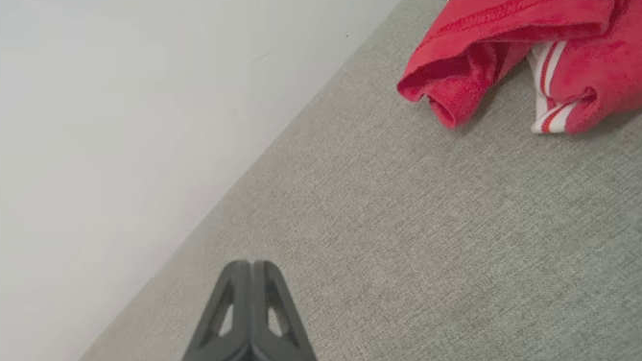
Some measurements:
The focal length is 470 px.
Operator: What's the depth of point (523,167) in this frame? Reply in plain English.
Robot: About 209 mm.
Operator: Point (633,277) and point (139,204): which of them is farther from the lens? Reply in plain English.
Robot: point (139,204)
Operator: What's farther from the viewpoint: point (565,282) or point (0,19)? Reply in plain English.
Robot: It would be point (0,19).
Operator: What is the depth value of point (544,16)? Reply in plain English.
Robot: 193 mm or so.
